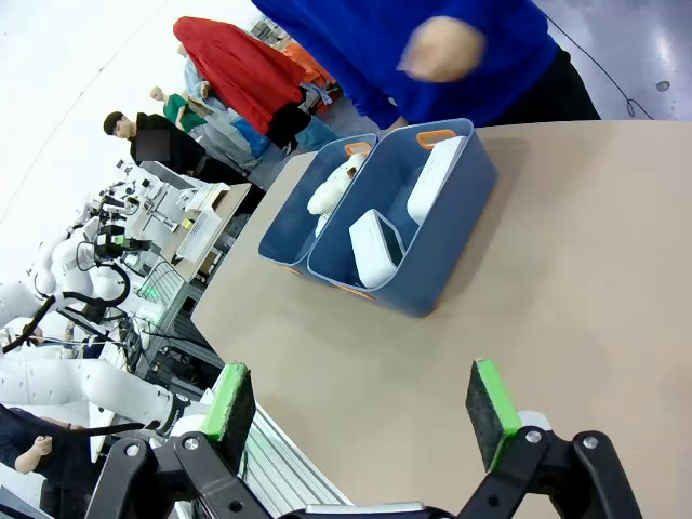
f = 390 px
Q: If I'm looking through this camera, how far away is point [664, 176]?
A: 33.9cm
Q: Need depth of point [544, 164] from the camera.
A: 48.7cm
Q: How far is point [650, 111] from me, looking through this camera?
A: 121.9cm
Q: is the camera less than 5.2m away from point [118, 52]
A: yes
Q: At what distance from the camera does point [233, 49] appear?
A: 220.6cm
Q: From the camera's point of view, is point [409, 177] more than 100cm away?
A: no
